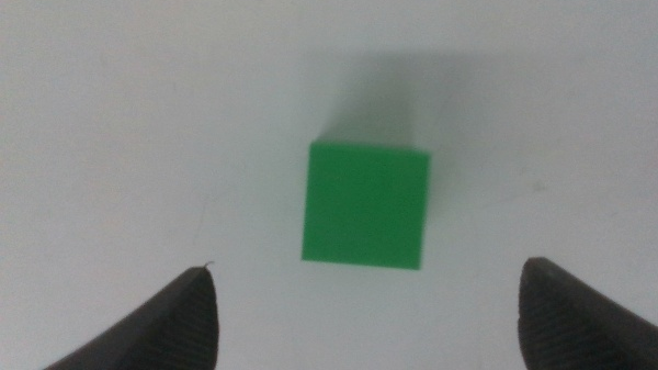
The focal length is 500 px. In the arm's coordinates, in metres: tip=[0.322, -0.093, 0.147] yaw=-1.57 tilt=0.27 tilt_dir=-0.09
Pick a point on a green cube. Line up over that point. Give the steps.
Green cube: at (366, 178)
Where the gripper would land: (359, 223)
Gap right in the image ≈ 0.003 m
Gap up in the image ≈ 0.018 m
Image right, in the arm's axes = (cos(yaw), sin(yaw)) = (cos(-1.57), sin(-1.57)) = (0.001, -1.000)
Image up, in the arm's axes = (-sin(yaw), cos(yaw)) = (1.000, 0.001)
Move = gap right × image right + gap up × image up = 0.003 × (0.001, -1.000) + 0.018 × (1.000, 0.001) = (0.018, -0.003) m
Goal = tip + move = (0.322, -0.093) + (0.018, -0.003) = (0.340, -0.096) m
Length of the move = √(0.018² + (-0.003)²) = 0.018 m
Lined up before moving (within 0.02 m)? 0.018 < 0.02, so yes
